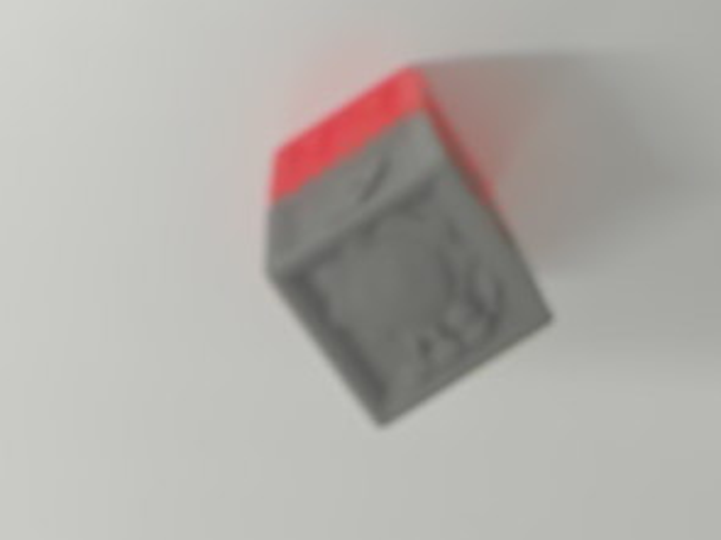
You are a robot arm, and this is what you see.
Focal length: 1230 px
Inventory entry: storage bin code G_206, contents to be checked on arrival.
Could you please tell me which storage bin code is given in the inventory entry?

G_206

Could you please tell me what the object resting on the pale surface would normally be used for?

It looks like a toy block, which would normally be used for stacking and building during play.

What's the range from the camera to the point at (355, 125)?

0.373 meters

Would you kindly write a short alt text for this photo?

A blurry view of a block with a grey upper part and a red lower part on a plain pale surface.

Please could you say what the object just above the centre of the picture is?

A grey and red block

